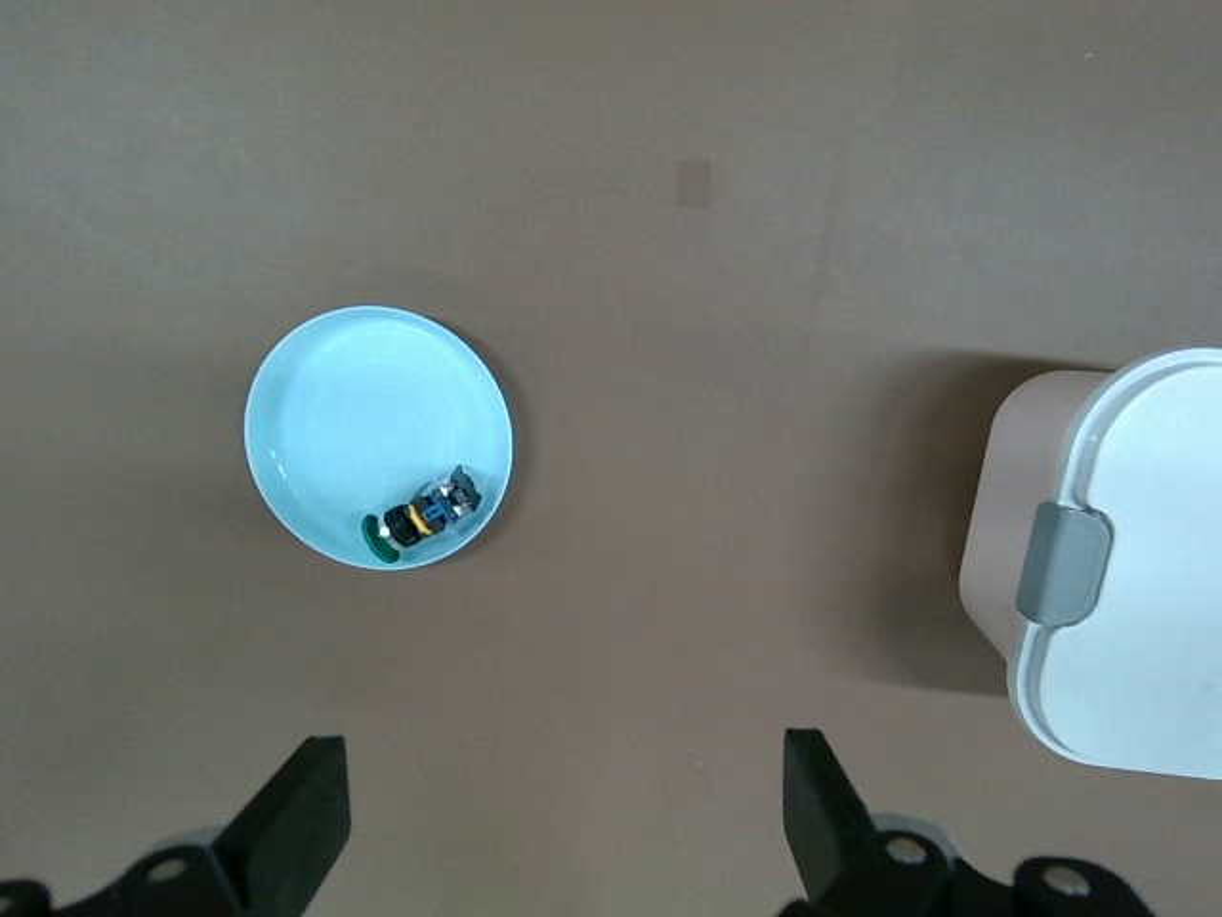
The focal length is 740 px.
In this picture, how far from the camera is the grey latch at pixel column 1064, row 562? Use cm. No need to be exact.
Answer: 38 cm or so.
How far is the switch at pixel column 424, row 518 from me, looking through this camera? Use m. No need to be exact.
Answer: Roughly 0.50 m from the viewpoint.
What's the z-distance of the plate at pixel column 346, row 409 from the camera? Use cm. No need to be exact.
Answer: That's 52 cm.
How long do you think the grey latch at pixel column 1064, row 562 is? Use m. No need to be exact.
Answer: Somewhere around 0.07 m.
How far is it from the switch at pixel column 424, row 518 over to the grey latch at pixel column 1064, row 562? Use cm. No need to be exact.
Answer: Around 38 cm, point to point.
